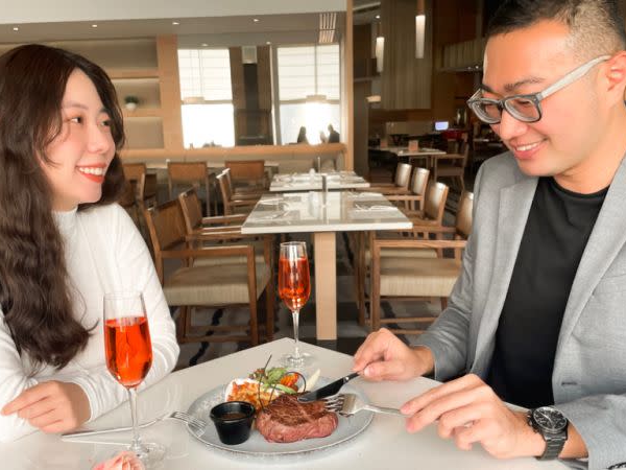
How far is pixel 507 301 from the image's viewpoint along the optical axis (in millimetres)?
1346

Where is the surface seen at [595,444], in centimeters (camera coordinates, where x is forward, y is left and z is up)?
(89, -45, -33)

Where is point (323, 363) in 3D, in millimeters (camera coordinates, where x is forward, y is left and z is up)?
(1254, -24, -292)

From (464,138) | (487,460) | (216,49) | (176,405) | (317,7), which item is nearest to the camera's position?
(487,460)

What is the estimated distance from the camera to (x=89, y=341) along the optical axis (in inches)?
52.2

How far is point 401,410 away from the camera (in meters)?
0.87

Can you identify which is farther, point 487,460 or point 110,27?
point 110,27

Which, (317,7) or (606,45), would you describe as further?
(317,7)

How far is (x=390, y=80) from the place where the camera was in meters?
16.3

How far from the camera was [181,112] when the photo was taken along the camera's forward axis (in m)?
9.59

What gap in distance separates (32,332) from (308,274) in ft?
2.29

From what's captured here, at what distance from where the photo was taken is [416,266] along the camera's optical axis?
339 cm

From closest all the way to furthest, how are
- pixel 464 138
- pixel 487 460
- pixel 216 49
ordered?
1. pixel 487 460
2. pixel 216 49
3. pixel 464 138

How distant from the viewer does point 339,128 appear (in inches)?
383

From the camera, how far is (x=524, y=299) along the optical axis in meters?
1.32

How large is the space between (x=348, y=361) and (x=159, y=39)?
362 inches

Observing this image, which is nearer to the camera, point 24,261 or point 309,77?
point 24,261

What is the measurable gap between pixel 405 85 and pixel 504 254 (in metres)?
15.9

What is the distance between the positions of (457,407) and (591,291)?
0.46m

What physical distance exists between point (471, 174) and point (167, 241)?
39.1 feet

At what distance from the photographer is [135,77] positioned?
9.48 meters

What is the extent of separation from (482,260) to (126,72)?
923 centimetres

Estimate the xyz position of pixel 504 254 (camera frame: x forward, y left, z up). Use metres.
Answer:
(1.34, -0.46, -0.05)
